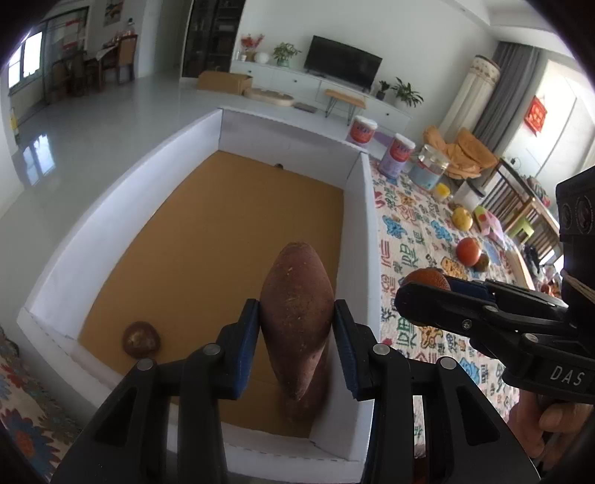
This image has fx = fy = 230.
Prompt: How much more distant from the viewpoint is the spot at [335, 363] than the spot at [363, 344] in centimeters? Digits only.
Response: 12.4

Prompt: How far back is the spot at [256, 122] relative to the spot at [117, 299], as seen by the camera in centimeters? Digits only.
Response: 18.2

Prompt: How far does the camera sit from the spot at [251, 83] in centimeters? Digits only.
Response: 237.5

